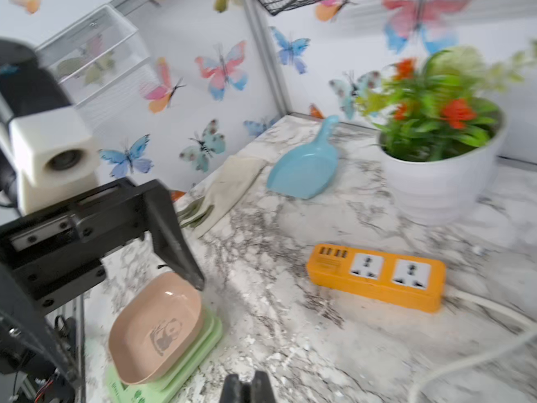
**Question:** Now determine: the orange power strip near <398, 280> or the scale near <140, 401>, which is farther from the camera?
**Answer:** The scale lies farther out.

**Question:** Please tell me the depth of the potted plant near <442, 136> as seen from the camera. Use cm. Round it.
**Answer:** Around 30 centimetres.

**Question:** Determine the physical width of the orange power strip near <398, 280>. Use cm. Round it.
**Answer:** Best guess: 5 centimetres.

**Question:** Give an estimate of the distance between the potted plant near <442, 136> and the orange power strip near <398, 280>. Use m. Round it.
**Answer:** approx 0.16 metres

